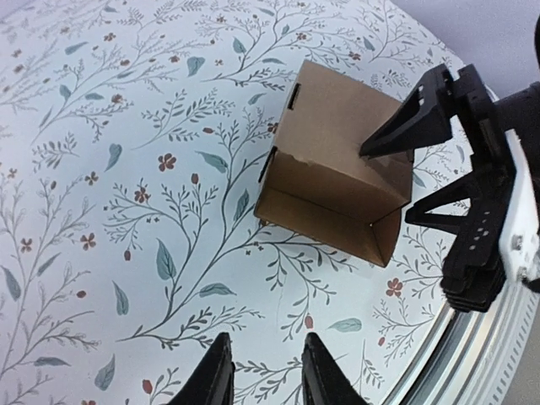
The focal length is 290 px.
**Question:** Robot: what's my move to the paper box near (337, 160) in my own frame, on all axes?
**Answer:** Right: 4.9 cm, up: 2.7 cm, forward: 12.9 cm.

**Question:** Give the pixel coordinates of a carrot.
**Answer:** I'd need a view that shows the carrot, and this one doesn't.

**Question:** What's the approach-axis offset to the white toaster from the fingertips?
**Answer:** This photo doesn't show any white toaster.

